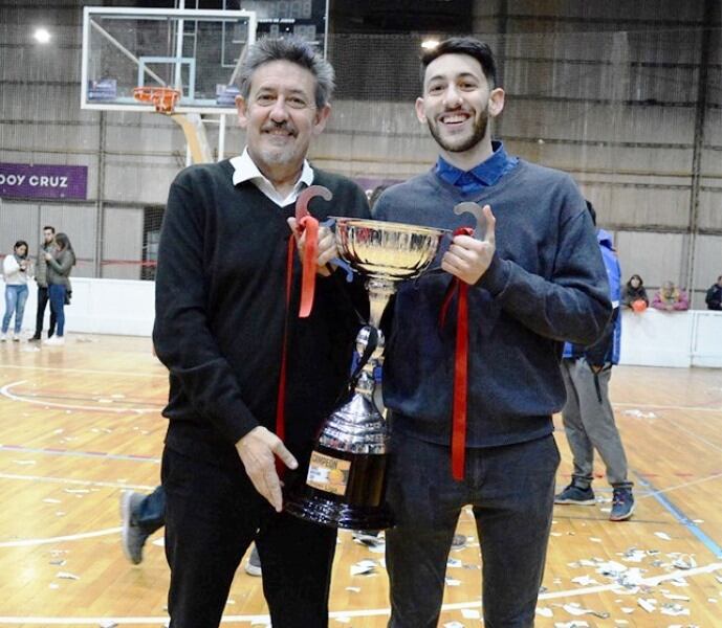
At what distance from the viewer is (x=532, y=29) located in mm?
16391

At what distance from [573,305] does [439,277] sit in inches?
10.9

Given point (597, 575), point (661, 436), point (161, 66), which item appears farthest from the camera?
point (161, 66)

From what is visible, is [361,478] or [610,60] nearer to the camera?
[361,478]

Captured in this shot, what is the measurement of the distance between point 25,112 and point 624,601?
16.9 m

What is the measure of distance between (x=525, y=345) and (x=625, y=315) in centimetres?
1116

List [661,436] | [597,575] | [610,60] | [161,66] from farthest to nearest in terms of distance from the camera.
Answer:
[610,60] > [161,66] > [661,436] > [597,575]

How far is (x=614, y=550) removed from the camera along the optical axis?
12.5 feet

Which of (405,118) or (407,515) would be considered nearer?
(407,515)

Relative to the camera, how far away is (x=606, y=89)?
16.2 metres

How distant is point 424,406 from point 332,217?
0.43 metres

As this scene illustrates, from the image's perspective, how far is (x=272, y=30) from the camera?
10.5 metres

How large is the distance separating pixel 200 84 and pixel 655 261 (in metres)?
10.0

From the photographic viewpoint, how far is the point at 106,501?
165 inches

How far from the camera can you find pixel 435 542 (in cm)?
177

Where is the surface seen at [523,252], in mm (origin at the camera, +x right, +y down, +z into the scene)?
(325, -123, 1713)

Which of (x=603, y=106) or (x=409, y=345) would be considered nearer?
(x=409, y=345)

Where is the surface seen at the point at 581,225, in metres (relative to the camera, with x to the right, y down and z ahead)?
(0.44, -0.18, 1.71)

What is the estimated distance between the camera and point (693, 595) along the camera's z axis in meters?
3.29

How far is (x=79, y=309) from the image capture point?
43.3 feet

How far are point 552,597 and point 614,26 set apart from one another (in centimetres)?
1515

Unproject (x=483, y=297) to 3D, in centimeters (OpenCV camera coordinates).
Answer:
(25, -3, 171)

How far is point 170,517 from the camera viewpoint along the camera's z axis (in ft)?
5.78
